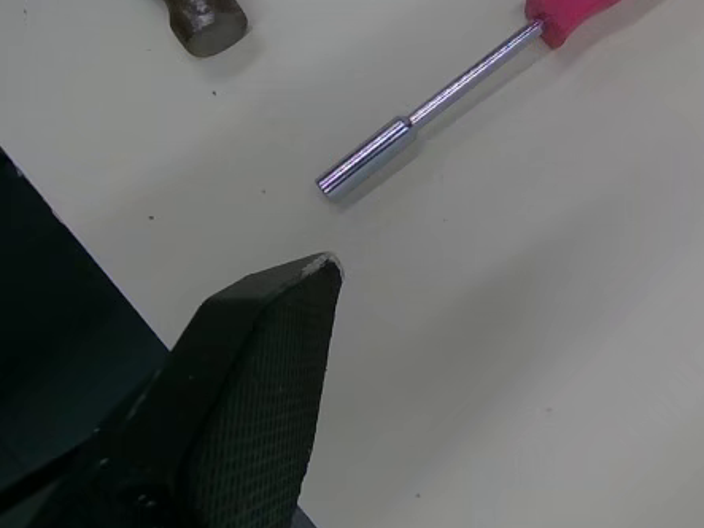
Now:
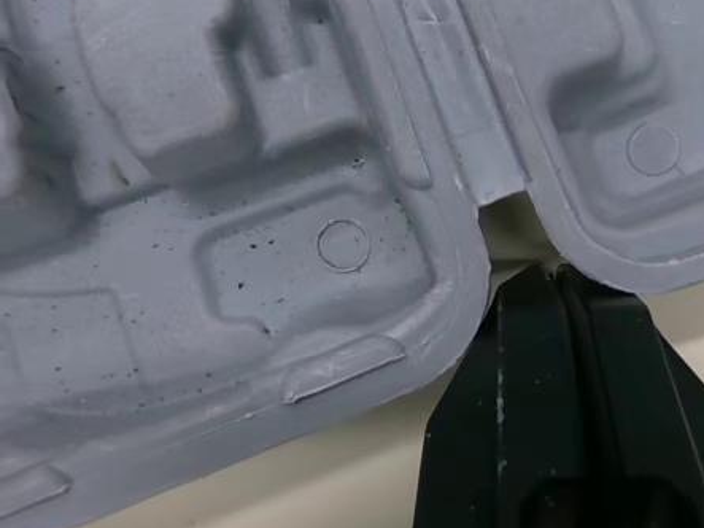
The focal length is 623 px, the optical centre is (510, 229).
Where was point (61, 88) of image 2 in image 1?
out of view
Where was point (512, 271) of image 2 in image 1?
out of view
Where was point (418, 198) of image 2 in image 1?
out of view
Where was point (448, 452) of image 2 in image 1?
on the gripper
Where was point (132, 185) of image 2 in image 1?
out of view
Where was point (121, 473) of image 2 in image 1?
out of view
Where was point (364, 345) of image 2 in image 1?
out of view
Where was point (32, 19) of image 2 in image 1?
out of view
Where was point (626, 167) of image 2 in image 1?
out of view
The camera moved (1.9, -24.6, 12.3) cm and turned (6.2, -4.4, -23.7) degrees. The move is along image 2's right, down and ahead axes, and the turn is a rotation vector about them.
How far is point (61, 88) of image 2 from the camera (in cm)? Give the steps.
In image 1: out of view, so can't triangulate
Estimated depth ≈ 9.1 cm
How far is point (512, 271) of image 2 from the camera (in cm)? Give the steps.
In image 1: out of view, so can't triangulate
Estimated depth ≈ 9.8 cm
